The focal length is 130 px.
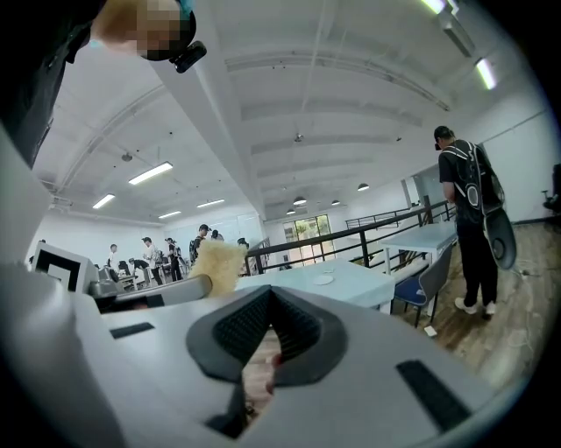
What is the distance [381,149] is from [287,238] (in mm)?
5357

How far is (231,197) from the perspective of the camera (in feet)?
17.492

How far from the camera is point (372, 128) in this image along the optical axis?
9.555ft

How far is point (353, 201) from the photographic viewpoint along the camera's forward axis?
5.922 metres

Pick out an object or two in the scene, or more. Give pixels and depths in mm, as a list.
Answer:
- small disc (324,281): 881 mm

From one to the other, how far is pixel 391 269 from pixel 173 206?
6826mm

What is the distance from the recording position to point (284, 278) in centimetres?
112.2

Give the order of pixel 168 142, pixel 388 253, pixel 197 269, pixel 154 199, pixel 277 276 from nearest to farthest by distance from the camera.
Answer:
pixel 197 269, pixel 277 276, pixel 388 253, pixel 168 142, pixel 154 199

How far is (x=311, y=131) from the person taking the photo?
9.897 feet

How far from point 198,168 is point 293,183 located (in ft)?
12.379

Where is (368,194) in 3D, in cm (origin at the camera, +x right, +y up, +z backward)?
(446.7, 134.2, -551.8)

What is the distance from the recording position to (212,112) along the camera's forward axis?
781 millimetres

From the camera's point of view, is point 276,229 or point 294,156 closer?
point 294,156

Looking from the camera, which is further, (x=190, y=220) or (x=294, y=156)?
(x=190, y=220)

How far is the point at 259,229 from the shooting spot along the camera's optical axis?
212.90 inches

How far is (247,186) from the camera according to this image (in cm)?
252.9

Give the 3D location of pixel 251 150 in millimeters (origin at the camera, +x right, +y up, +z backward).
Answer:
(-652, 1990, -3340)

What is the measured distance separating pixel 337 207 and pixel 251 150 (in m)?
4.779
